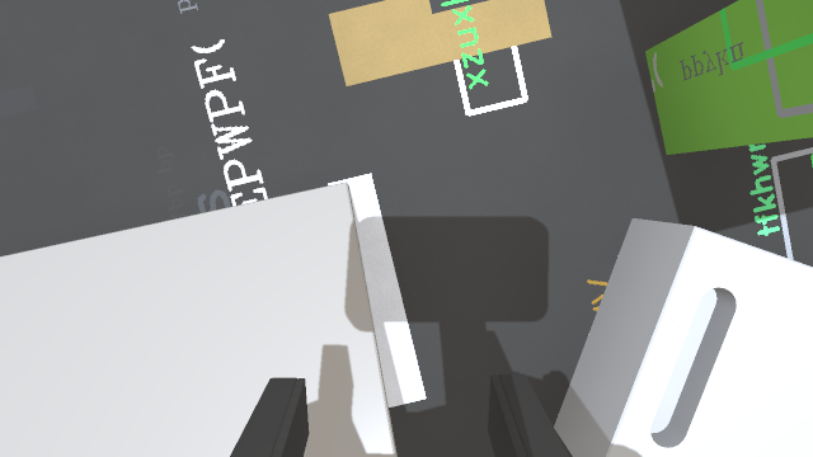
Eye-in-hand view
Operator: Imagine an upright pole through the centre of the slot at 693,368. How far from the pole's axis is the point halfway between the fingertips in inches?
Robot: 3 inches
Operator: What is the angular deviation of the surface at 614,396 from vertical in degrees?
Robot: 0°
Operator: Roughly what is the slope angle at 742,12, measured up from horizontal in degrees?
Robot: 90°
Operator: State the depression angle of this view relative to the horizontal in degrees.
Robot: 85°
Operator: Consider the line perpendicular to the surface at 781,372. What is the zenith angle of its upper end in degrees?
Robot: 0°
